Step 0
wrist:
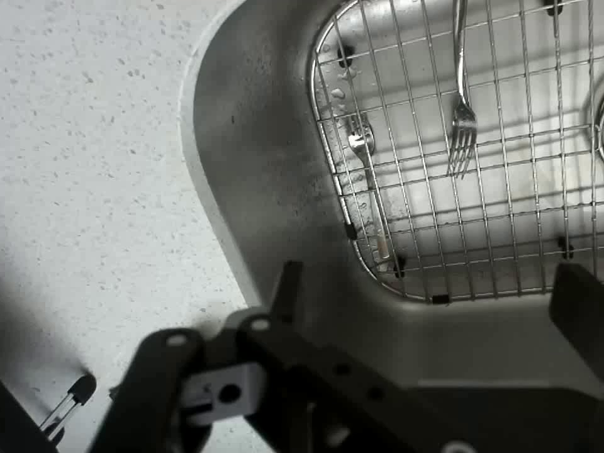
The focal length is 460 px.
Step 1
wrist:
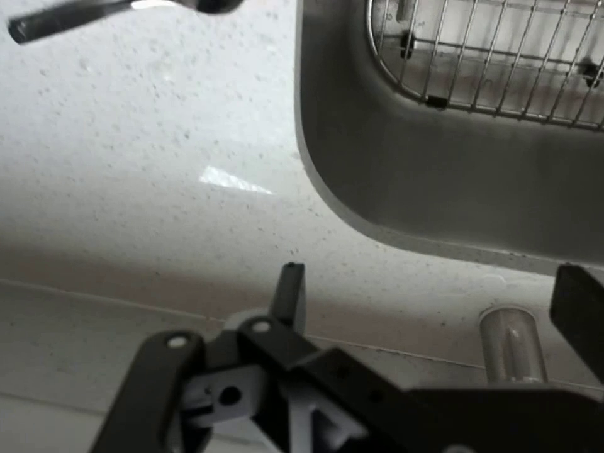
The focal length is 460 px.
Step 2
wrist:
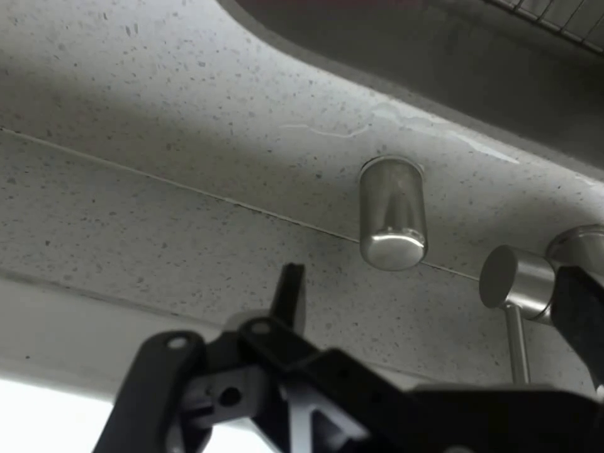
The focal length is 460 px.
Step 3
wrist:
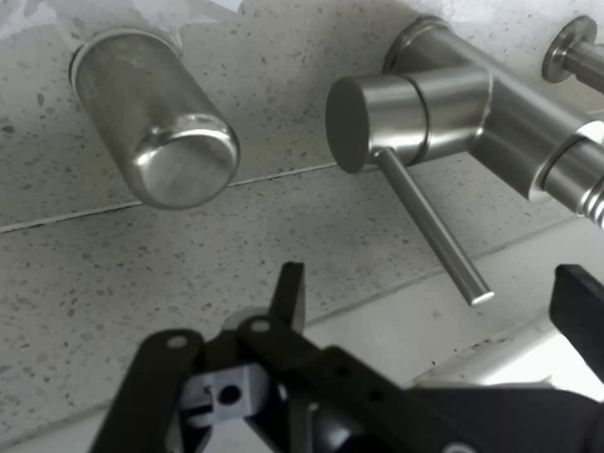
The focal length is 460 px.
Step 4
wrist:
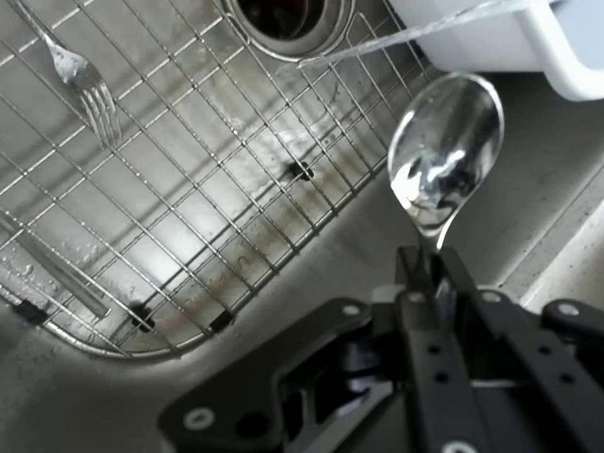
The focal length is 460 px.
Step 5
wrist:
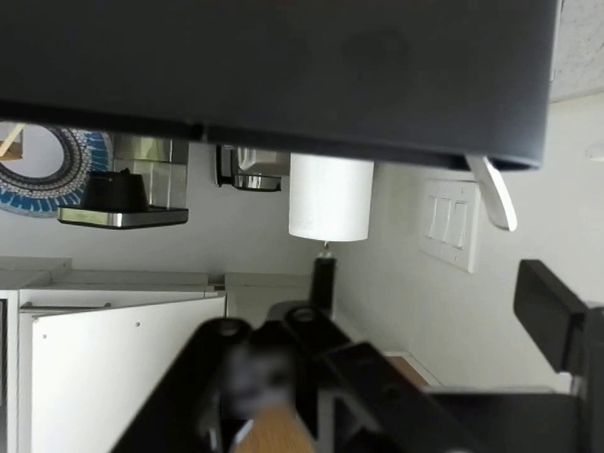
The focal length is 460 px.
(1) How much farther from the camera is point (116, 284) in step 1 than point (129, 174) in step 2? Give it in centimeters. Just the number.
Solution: 10.0
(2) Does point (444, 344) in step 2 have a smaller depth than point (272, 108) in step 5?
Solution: nope
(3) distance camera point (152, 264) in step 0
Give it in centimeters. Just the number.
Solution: 34.0
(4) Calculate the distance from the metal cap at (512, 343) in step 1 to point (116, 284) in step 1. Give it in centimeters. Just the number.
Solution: 34.2
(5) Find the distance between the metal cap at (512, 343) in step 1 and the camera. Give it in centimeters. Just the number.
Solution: 32.7
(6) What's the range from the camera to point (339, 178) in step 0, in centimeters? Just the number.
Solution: 51.1
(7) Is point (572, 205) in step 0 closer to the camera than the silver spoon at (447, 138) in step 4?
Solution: nope
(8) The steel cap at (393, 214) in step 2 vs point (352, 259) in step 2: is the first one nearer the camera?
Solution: yep
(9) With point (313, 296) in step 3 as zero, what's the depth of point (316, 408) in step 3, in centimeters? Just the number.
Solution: -12.6
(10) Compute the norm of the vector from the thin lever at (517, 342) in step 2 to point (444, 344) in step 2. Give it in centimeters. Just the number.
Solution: 6.4
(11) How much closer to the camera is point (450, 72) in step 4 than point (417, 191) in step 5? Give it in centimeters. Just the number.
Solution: 33.9
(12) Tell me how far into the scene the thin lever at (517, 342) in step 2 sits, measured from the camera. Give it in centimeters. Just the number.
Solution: 27.2
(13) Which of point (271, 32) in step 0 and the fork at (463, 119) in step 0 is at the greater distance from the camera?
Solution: fork at (463, 119) in step 0
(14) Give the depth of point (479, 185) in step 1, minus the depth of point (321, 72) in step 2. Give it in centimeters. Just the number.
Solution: 13.8
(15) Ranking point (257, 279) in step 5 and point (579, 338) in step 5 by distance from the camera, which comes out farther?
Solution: point (257, 279) in step 5
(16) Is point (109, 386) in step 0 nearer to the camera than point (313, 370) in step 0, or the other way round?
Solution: point (313, 370) in step 0
